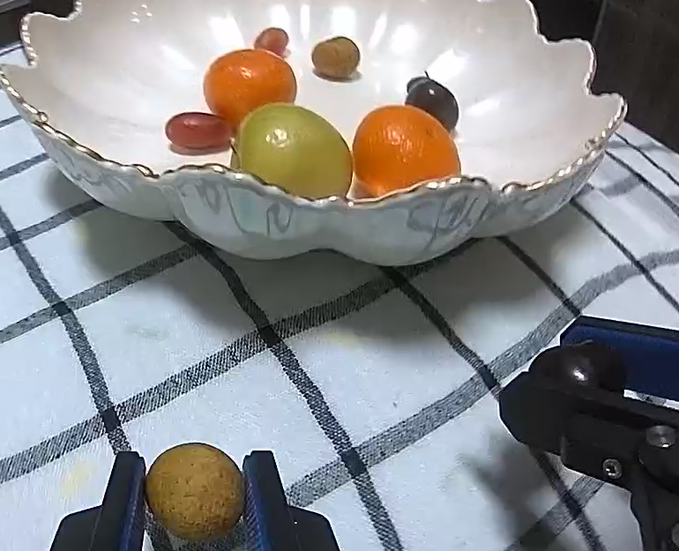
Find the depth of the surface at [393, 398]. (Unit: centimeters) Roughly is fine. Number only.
18
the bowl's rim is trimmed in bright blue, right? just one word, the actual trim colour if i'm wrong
gold
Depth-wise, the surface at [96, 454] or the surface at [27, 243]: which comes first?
surface at [96, 454]
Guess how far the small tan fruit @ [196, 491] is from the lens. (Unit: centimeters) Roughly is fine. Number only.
10
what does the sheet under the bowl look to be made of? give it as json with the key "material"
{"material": "fabric"}
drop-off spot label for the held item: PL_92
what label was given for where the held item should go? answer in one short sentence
the label given is PL_92.
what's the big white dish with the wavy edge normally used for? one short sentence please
it's normally used for holding or serving food.
